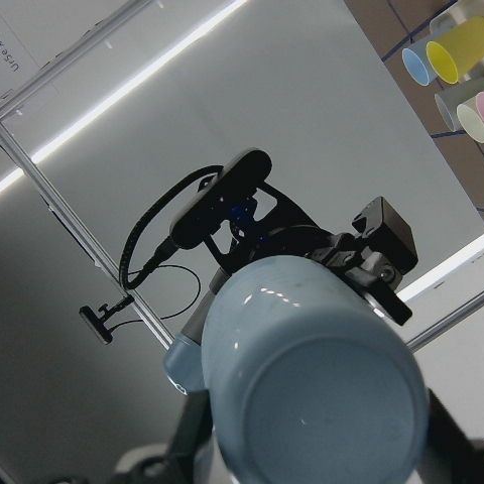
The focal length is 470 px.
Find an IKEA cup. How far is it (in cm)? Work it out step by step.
Position in the image: (459, 49)
Edge pixels: (452, 29), (474, 66)
Size in pixels = sqrt((474 - 452)^2 + (66 - 29)^2) = 43 px
True size: about 6.6 cm
Distance from the camera = focal length * true size / size in pixels = 470 * 6.6 / 43 = 72.1 cm
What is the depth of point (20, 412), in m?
2.633
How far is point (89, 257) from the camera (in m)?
1.263
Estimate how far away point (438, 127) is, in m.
1.173
